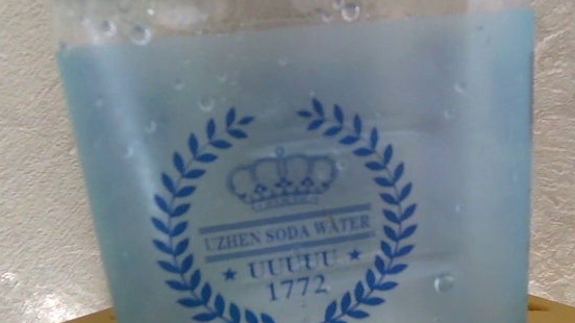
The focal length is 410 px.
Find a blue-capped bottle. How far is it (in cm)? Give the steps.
Location: (299, 89)
Opposite edges: (81, 162), (529, 162)
Apparent size = 529 − 81 = 448 px
Real size ≈ 6.4 cm
Distance from the camera = focal length × real size ÷ apparent size = 410 × 6.4 ÷ 448 = 5.9 cm
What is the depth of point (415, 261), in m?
0.058
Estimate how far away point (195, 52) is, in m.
0.051
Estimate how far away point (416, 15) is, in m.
0.055
